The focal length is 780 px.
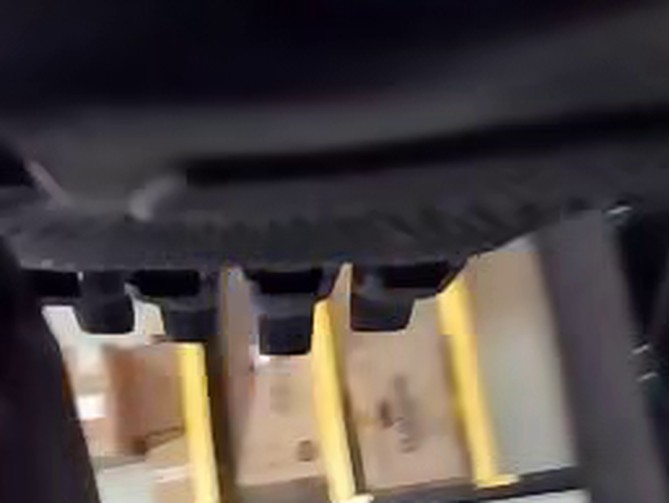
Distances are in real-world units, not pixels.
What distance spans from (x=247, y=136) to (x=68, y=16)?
14 millimetres

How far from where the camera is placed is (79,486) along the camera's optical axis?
61 mm

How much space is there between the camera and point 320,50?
5.4 cm

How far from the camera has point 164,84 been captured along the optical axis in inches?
2.09

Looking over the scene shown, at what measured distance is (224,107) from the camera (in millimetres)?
55

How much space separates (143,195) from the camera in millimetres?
59

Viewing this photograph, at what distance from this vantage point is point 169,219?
0.062 metres

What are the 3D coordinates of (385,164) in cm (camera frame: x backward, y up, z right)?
(-6.1, 0.6, 0.3)

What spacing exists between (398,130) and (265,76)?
1.0 centimetres

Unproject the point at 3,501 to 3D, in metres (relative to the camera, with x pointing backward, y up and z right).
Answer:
(-0.052, -0.018, -0.024)

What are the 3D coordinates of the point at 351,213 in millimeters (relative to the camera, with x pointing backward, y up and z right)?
(-66, 3, 1)

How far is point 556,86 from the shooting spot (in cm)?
6.1

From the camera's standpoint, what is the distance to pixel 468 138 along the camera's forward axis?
6.1cm

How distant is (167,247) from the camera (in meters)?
0.066
